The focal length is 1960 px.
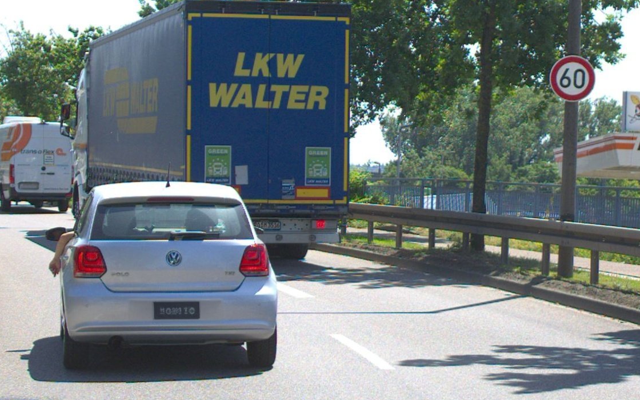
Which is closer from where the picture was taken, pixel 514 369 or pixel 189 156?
pixel 514 369

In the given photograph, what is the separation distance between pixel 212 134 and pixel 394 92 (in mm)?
11667

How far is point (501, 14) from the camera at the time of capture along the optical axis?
3058cm

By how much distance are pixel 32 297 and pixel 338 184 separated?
8.04 metres

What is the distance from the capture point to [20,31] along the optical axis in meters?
78.0

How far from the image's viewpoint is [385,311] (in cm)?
2102

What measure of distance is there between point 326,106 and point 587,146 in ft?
91.3

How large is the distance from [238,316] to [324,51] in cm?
1546

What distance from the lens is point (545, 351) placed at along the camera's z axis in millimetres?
16749

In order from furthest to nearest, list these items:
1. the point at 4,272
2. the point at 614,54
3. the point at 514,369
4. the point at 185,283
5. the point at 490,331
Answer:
the point at 4,272 > the point at 614,54 > the point at 490,331 > the point at 514,369 > the point at 185,283

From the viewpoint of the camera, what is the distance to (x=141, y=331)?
14358 millimetres

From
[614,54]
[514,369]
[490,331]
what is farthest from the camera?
[614,54]

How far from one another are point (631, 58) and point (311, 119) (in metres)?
5.47

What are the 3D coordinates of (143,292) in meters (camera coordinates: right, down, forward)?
(-1.30, 0.68, 14.38)

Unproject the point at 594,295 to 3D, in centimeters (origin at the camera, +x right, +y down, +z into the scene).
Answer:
(308, 106, 2199)

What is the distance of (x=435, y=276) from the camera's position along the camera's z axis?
27.5m

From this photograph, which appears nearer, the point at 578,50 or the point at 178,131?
the point at 578,50

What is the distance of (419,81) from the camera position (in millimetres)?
40716

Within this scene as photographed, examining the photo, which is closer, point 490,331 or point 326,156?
point 490,331

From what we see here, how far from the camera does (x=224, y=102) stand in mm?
29256

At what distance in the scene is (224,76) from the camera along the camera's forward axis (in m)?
29.2

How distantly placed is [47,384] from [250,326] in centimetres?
154

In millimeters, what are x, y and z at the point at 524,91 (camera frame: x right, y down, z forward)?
(3443, -1817, 33002)
